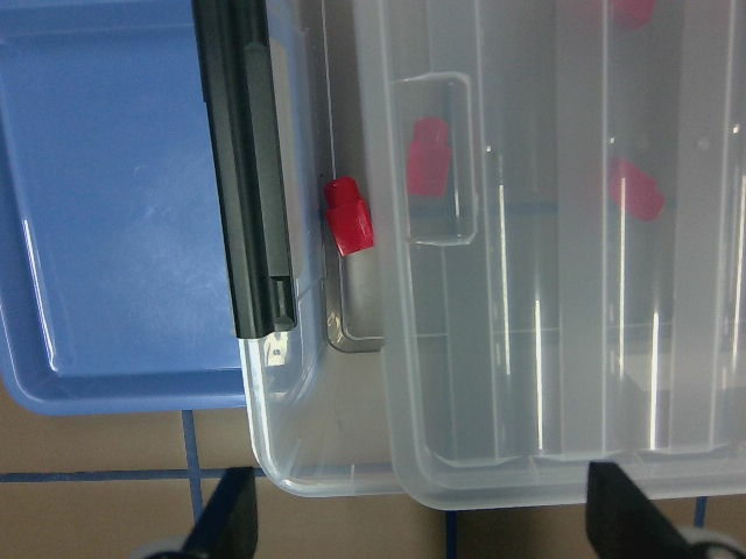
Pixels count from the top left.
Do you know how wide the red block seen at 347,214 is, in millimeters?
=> 32
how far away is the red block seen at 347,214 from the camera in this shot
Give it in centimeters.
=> 40.6
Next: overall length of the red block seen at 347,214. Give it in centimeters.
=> 5.6
